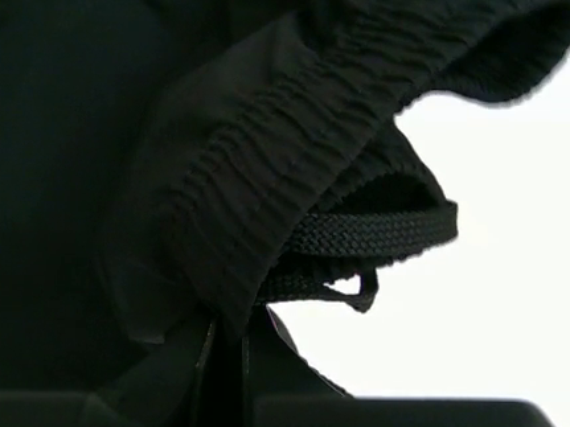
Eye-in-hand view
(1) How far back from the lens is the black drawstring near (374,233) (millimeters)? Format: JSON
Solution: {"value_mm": 133}
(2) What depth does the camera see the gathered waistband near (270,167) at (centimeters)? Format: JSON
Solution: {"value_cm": 12.1}
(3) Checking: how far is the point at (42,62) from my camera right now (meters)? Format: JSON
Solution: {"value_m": 0.263}
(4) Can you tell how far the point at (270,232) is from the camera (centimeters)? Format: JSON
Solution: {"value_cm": 11.5}
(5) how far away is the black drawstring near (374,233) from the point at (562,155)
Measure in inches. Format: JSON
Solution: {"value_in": 13.1}
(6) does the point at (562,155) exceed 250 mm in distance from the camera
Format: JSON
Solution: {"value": true}
